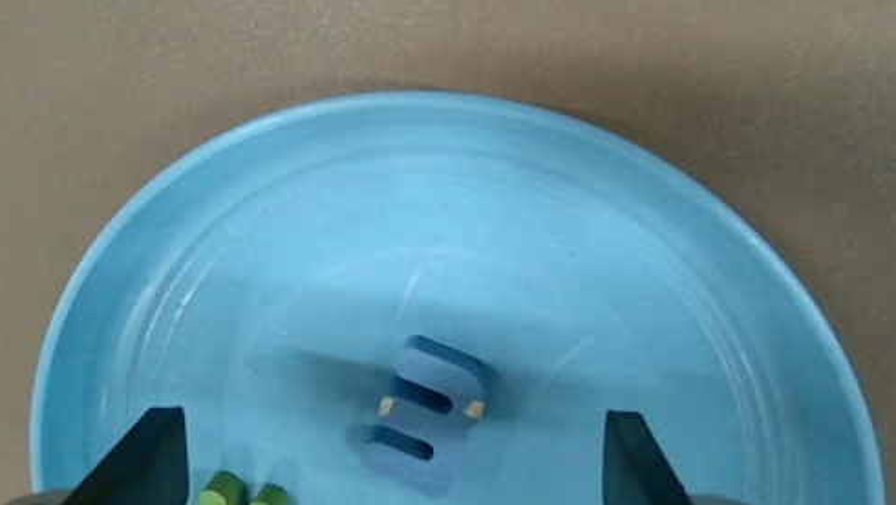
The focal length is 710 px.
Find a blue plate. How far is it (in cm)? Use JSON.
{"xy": [253, 293], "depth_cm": 18.5}
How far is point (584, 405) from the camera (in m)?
0.18
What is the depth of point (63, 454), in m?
0.18
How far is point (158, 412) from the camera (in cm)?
14.4
